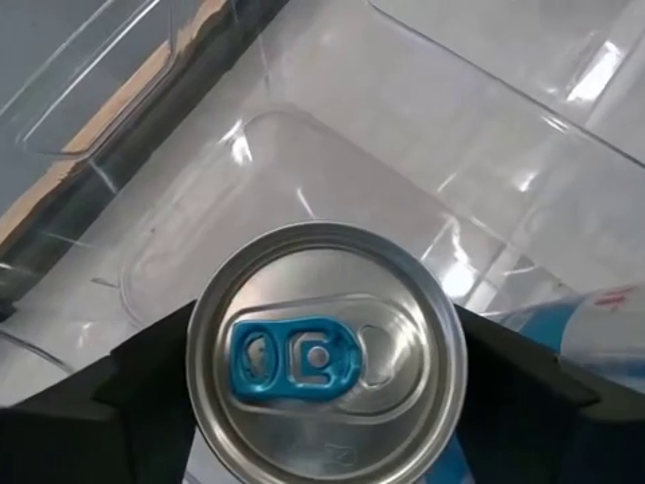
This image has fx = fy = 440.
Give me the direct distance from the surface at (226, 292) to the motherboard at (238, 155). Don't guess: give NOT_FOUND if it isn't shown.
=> NOT_FOUND
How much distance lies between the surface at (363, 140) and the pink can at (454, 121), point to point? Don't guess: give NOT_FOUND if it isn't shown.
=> NOT_FOUND
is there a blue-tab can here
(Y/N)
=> Y
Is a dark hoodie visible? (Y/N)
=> N
